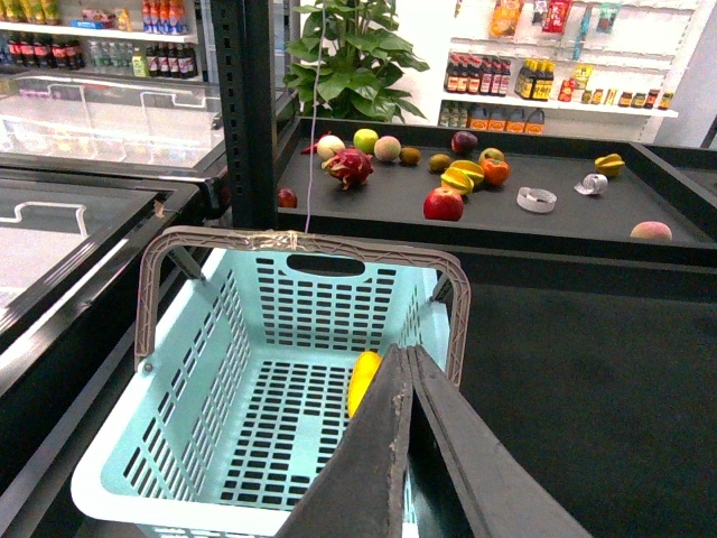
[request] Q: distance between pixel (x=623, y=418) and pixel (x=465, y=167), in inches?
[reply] The distance is about 33.6 inches.
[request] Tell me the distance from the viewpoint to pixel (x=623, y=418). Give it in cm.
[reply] That's 63.5 centimeters.
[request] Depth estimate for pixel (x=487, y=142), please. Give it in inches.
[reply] It's about 60.9 inches away.
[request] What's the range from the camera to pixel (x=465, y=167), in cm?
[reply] Pixel (x=465, y=167) sits about 130.8 centimeters away.
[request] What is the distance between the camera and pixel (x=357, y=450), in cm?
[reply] About 6.7 centimeters from the camera.
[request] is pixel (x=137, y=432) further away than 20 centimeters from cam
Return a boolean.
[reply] true
